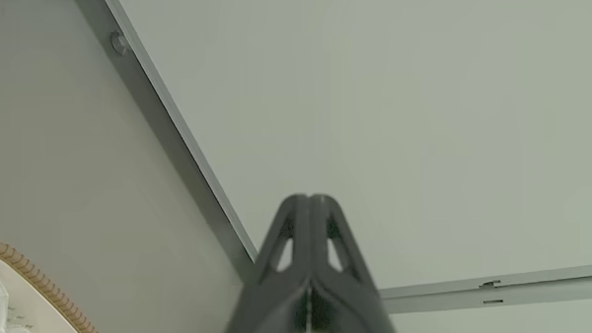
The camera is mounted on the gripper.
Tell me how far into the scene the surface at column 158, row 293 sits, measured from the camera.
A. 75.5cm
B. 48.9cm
A
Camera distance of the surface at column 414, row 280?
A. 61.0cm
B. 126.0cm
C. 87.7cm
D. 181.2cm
C
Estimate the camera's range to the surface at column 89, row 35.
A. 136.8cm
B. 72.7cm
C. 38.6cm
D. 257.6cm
B
